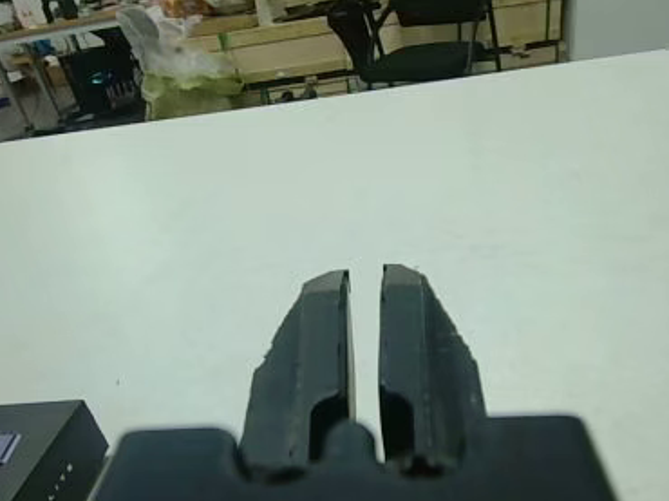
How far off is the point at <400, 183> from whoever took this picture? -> 393 millimeters
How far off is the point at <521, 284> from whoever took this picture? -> 257 millimeters
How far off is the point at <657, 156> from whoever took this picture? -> 357 millimeters
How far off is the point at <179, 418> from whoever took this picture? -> 218 millimeters
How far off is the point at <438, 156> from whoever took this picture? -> 426 millimeters
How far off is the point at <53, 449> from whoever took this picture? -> 180 millimeters
